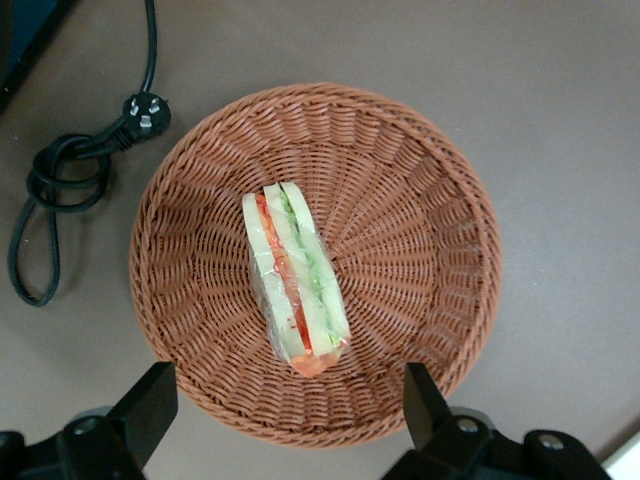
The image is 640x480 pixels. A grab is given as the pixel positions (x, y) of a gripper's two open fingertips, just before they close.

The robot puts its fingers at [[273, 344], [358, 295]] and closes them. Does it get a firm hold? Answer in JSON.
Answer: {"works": true}

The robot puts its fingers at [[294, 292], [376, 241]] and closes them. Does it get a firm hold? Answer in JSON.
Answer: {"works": false, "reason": "finger_hits_object"}

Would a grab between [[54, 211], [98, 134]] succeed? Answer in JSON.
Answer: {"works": false, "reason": "slips"}

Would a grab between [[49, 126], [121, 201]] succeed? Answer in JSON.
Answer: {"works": true}

